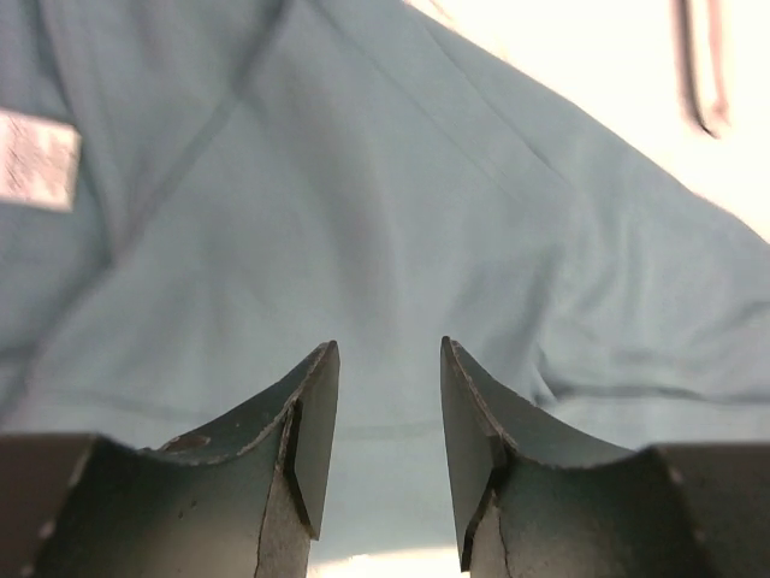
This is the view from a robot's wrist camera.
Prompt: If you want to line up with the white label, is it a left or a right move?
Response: left

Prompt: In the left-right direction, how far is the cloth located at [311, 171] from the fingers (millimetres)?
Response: About 31 mm left.

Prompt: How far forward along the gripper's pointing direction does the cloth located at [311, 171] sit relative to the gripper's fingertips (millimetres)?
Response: 79 mm forward.

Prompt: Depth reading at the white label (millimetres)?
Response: The camera is 147 mm from the white label.

